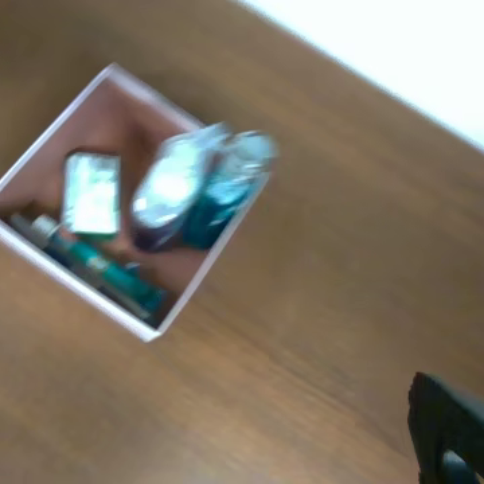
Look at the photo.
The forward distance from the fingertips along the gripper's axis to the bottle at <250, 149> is 261 mm.
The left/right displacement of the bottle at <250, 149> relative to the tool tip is 53 mm right.
